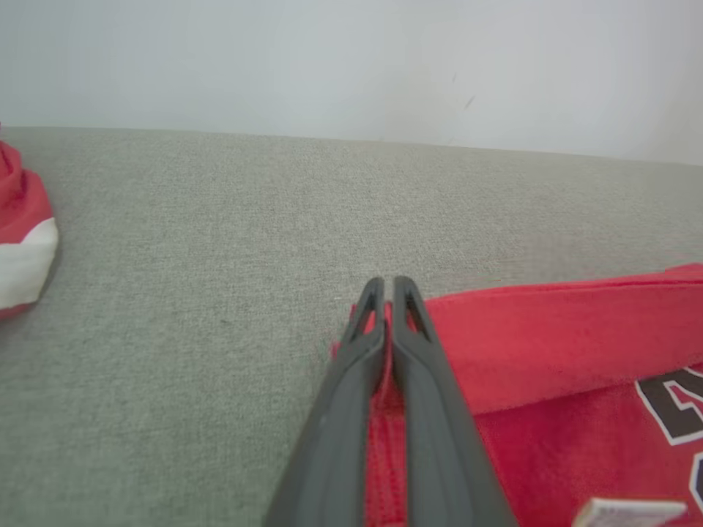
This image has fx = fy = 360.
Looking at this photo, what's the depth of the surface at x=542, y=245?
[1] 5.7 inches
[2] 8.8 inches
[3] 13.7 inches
2
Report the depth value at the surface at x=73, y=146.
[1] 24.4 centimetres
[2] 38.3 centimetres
1
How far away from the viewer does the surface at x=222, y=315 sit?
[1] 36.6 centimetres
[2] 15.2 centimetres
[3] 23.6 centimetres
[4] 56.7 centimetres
2
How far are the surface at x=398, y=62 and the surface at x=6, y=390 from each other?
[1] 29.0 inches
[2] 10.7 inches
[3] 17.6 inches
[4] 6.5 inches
3
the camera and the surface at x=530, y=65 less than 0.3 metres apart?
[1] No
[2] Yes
1
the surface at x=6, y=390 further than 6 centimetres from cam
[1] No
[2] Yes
2
